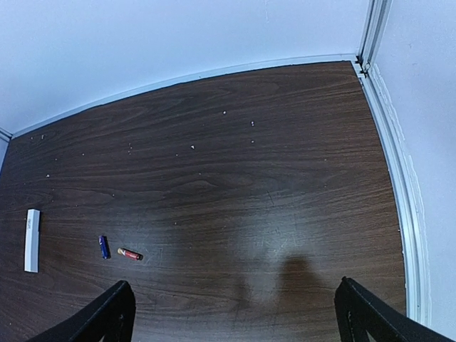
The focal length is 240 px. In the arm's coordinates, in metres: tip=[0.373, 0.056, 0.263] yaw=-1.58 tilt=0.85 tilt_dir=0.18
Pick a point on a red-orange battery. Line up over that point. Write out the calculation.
Red-orange battery: at (124, 252)
Where the gripper would land: (273, 277)
Offset right in the image ≈ -0.246 m
Offset up in the image ≈ 0.034 m
Image right, in the arm's axes = (cos(yaw), sin(yaw)) = (cos(-1.58), sin(-1.58)) = (-0.009, -1.000)
Image up, in the arm's axes = (-sin(yaw), cos(yaw)) = (1.000, -0.009)
Move = offset right · image right + offset up · image up = -0.246 · (-0.009, -1.000) + 0.034 · (1.000, -0.009) = (0.036, 0.246) m
Goal = tip + move = (0.373, 0.056) + (0.036, 0.246) = (0.409, 0.302) m
Distance to move = √(0.036² + 0.246²) = 0.249 m
Lined up to begin with (within 0.02 m)? 0.249 ≥ 0.02, so no
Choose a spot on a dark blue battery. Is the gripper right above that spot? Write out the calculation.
Dark blue battery: at (102, 239)
Where the gripper would land: (273, 277)
Offset right in the image ≈ -0.303 m
Offset up in the image ≈ 0.055 m
Image right, in the arm's axes = (cos(yaw), sin(yaw)) = (cos(-1.58), sin(-1.58)) = (-0.009, -1.000)
Image up, in the arm's axes = (-sin(yaw), cos(yaw)) = (1.000, -0.009)
Move = offset right · image right + offset up · image up = -0.303 · (-0.009, -1.000) + 0.055 · (1.000, -0.009) = (0.058, 0.303) m
Goal = tip + move = (0.373, 0.056) + (0.058, 0.303) = (0.431, 0.359) m
Distance to move = √(0.058² + 0.303²) = 0.309 m
Lined up (within 0.02 m)? 0.309 ≥ 0.02, so no
